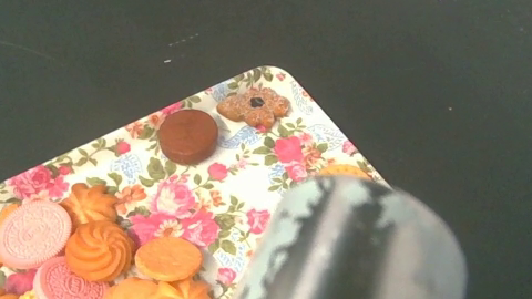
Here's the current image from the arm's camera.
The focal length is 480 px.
**Does a 0.7in opening suffice to grasp the orange cookie at pixel column 170, row 257 across its width?
A. Yes
B. No**
B. No

**Checking: how far is the flower-patterned rectangular tray from my camera right now?
A. 13in
B. 23in
C. 38in**
A. 13in

**Find the distance between the orange cookie at pixel column 170, row 257 and the camera.
A. 12in
B. 7in
C. 4in**
A. 12in

